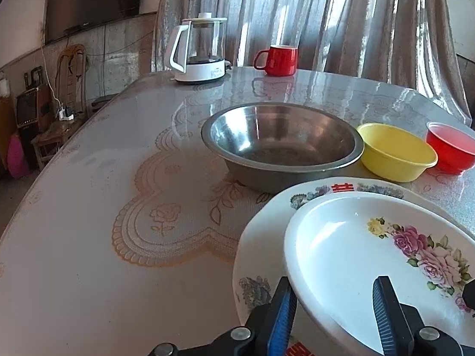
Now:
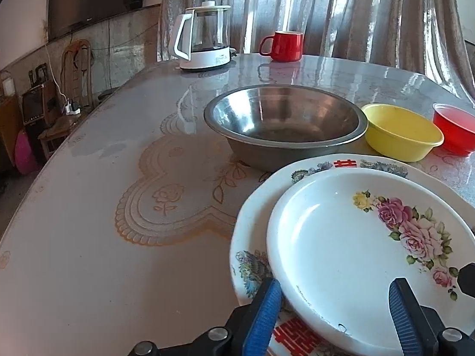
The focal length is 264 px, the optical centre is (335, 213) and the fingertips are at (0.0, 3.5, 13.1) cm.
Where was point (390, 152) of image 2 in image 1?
[385, 174]
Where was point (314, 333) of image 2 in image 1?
out of view
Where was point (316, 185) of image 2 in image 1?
[326, 209]
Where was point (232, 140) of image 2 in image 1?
[229, 162]
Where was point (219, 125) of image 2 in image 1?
[216, 144]
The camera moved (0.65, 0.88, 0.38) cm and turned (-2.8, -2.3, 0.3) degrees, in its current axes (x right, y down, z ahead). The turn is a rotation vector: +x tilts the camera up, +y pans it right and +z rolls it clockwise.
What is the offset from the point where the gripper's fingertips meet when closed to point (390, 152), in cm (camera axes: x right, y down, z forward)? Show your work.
Same point in image 1: (385, 174)
Lens distortion: small
With the camera's turn undone = (385, 174) rotated by (2.8, 2.3, -0.3) degrees = (396, 160)
Parallax in y = 160 − 152 = 8 px, too small to triangulate
Estimated depth ≈ 31.0 cm
Right of the camera ≈ 6.8 cm
Down from the camera ≈ -7.4 cm
From the fingertips = (right, down, depth) − fingertips = (6.8, -7.4, 31.0) − (0.0, 3.5, 13.1) = (6.8, -10.9, 17.9) cm
If I closed now, would that point be between the fingertips? no
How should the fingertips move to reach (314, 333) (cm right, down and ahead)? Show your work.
Same point in image 1: out of view, so can't triangulate
Estimated depth ≈ 12.0 cm
Right of the camera ≈ -1.0 cm
Down from the camera ≈ 5.9 cm
From the fingertips = (right, down, depth) − fingertips = (-1.0, 5.9, 12.0) − (0.0, 3.5, 13.1) = (-1.0, 2.4, -1.1) cm
If I closed now, would that point be between the fingertips? no
